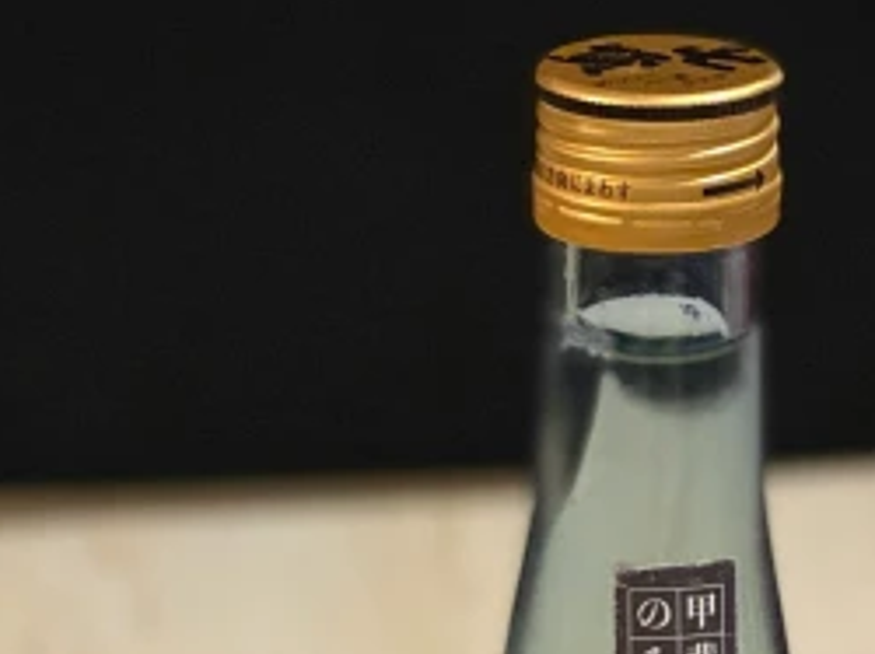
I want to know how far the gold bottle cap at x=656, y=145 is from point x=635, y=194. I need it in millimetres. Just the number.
6

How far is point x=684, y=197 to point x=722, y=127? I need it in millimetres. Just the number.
9

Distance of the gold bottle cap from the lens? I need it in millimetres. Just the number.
578

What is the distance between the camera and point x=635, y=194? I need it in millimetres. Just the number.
581

